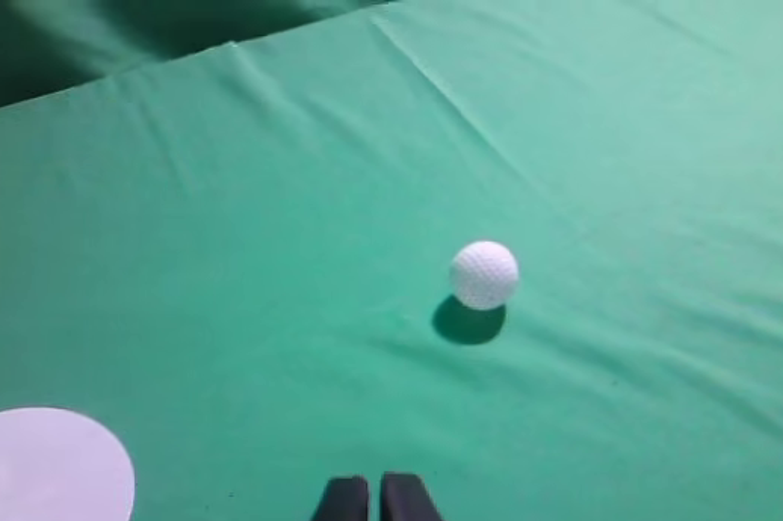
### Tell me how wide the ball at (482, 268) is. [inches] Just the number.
1.5

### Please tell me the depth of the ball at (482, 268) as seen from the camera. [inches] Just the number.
16.5

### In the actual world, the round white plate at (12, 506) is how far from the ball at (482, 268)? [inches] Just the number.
10.8

